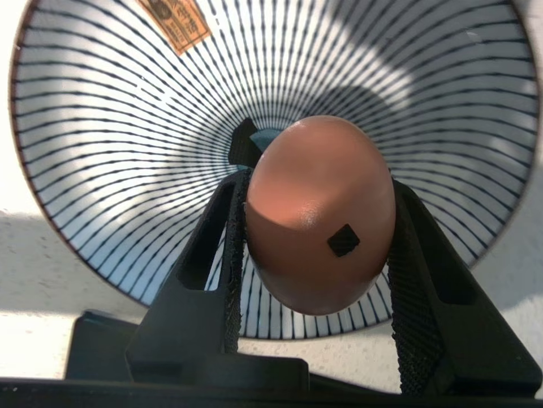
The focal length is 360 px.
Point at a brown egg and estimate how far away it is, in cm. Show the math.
Location: (302, 259)
Edges: (246, 221), (395, 209)
Size in the image = √((395 − 246)² + (221 − 209)²) = 149 px
Real size ≈ 4.3 cm
Distance = focal length × real size / size in the image = 360 × 4.3 / 149 = 10.4 cm
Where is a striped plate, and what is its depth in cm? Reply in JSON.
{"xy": [141, 151], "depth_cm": 16.3}
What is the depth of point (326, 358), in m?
0.248
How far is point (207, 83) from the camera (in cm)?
14.9
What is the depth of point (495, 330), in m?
0.073
